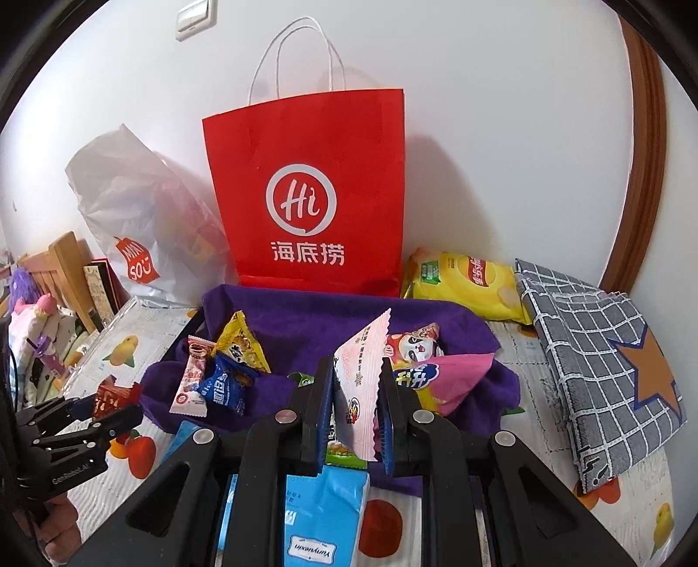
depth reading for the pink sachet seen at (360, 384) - 9.5 cm
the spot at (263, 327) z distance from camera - 33.7 cm
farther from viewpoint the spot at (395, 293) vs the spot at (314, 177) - the spot at (395, 293)
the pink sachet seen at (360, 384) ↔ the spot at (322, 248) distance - 23.1 cm
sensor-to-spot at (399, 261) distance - 30.0 cm
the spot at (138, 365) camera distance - 27.6 cm
